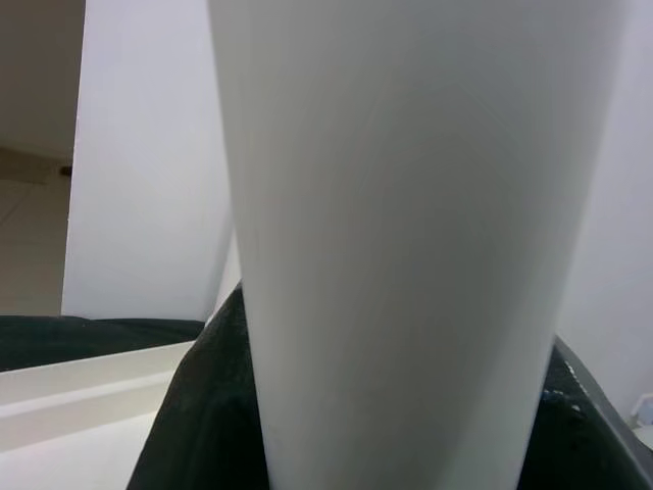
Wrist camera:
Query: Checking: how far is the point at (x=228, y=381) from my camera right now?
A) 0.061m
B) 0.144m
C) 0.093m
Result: A
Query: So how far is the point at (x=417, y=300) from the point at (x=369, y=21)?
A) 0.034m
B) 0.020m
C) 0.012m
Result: A
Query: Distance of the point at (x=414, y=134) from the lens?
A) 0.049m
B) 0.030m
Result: A
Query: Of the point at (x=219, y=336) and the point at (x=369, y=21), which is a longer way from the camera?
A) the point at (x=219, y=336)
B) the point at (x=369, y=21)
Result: A
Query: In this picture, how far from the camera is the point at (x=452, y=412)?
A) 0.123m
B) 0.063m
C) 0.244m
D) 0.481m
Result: B
